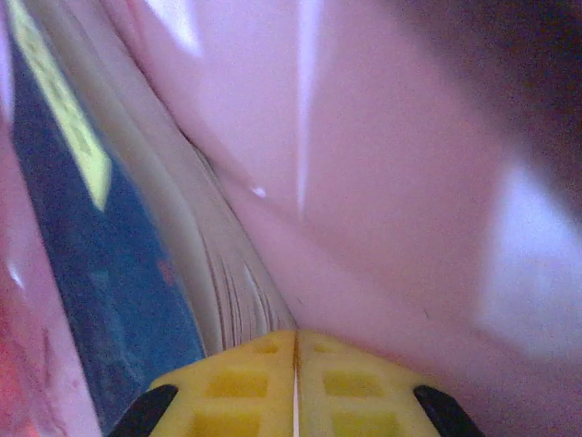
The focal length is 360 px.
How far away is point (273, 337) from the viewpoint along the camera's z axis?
85 mm

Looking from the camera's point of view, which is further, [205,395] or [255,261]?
[255,261]

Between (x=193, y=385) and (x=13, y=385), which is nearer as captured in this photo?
(x=193, y=385)

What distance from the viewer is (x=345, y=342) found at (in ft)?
0.275

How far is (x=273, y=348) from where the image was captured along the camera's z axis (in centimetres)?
8.0

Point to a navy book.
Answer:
[90, 255]

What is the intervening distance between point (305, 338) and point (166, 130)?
2.84 inches

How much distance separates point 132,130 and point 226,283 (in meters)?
0.053

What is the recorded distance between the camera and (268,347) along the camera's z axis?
0.267 feet

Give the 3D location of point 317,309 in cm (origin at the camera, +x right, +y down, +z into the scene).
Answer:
(0.6, 2.2, 8.8)

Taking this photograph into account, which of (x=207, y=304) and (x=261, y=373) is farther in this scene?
(x=207, y=304)

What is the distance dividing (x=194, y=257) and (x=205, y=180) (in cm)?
2.2

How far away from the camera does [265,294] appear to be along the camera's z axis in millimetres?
98

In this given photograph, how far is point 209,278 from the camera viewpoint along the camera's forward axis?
0.327ft

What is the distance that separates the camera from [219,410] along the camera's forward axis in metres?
0.059

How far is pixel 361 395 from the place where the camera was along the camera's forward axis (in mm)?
71

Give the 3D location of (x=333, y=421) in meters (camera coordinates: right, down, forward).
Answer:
(0.007, 0.032, 0.057)
